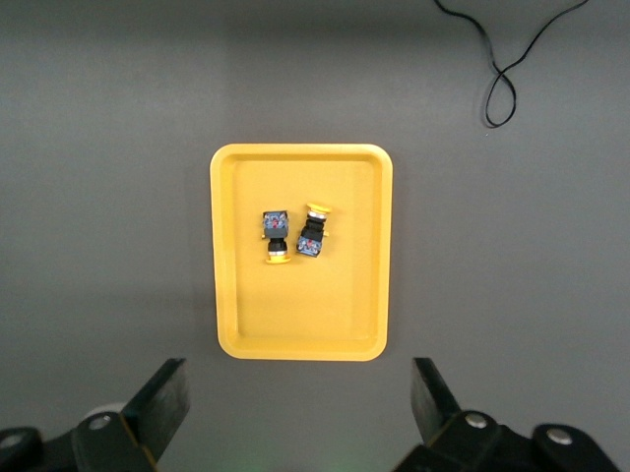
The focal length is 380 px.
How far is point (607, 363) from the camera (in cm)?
61.7
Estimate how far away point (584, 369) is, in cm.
62.0
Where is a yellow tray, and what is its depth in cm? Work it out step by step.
Position in the image: (309, 309)
Edges: (301, 145), (301, 359)
Size in pixels = 359 - 145 = 214 px
Real size ≈ 33.5 cm
Distance from the camera = focal length * real size / size in pixels = 380 * 33.5 / 214 = 59.5 cm
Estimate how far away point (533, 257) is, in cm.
59.3
